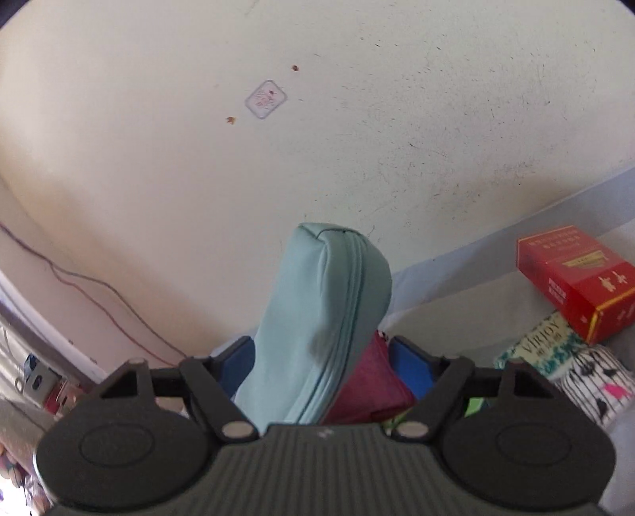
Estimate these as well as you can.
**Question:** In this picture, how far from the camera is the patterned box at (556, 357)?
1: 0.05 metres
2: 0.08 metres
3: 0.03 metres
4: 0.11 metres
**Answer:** 4: 0.11 metres

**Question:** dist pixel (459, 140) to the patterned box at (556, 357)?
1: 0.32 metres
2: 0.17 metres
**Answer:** 2: 0.17 metres

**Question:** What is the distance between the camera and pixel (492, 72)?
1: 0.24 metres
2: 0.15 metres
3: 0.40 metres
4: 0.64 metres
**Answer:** 2: 0.15 metres

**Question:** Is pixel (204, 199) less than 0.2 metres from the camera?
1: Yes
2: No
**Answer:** 2: No

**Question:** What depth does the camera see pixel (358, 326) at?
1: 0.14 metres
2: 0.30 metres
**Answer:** 1: 0.14 metres

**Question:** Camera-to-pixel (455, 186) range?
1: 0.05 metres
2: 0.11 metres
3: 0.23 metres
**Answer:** 3: 0.23 metres

